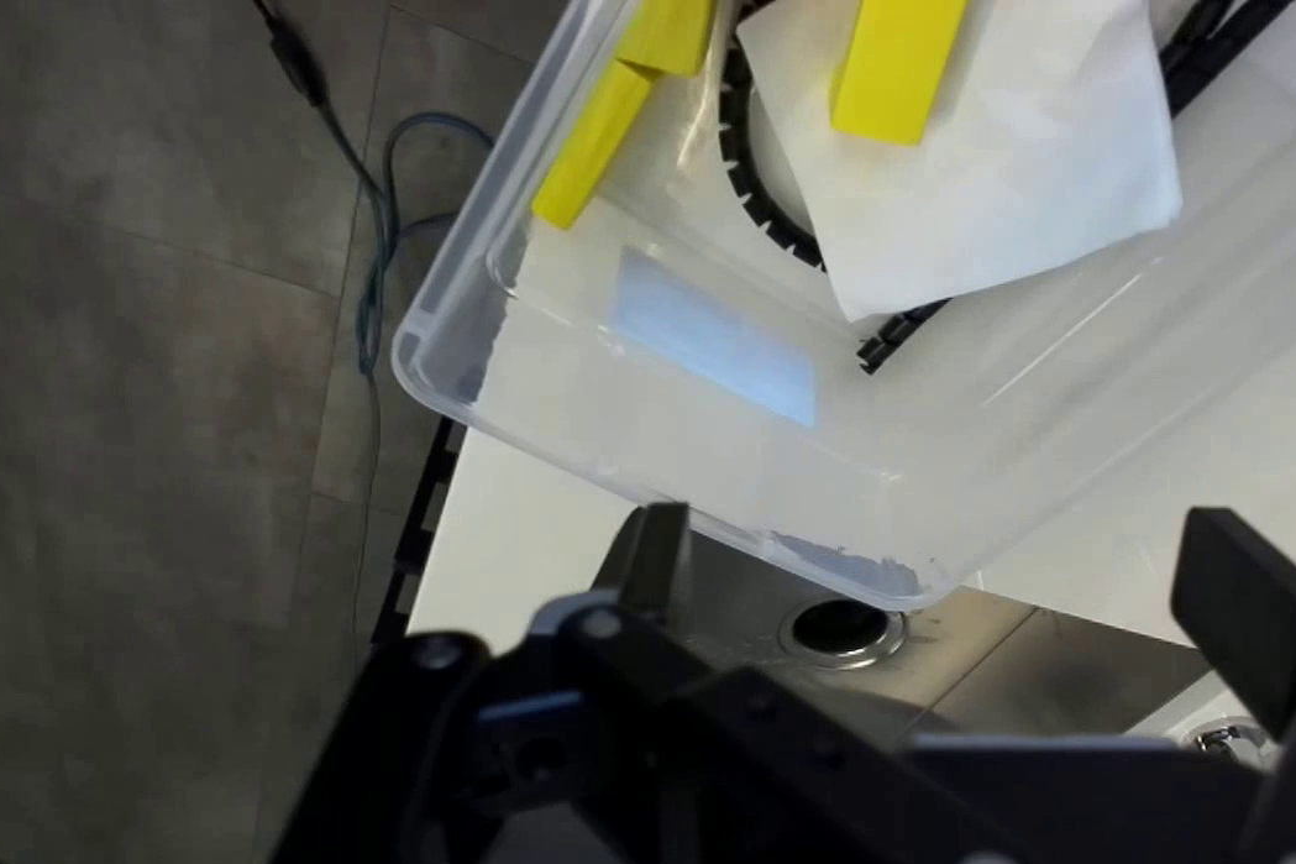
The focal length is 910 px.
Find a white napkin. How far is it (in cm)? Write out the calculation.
Pixel: (1038, 174)
Opposite edges: (792, 167), (1160, 72)
Apparent size = √((1160 - 792)² + (167 - 72)²) = 380 px
True size ≈ 12.5 cm
Distance = focal length · true size / apparent size = 910 · 12.5 / 380 = 29.9 cm
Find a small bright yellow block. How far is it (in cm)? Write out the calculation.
Pixel: (901, 47)
Opposite edges: (848, 48), (940, 77)
Apparent size = √((940 - 848)² + (77 - 48)²) = 96 px
True size ≈ 3.0 cm
Distance = focal length · true size / apparent size = 910 · 3.0 / 96 = 28.4 cm
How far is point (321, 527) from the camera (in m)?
1.724
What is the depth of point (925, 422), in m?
0.420
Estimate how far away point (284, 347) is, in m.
1.452
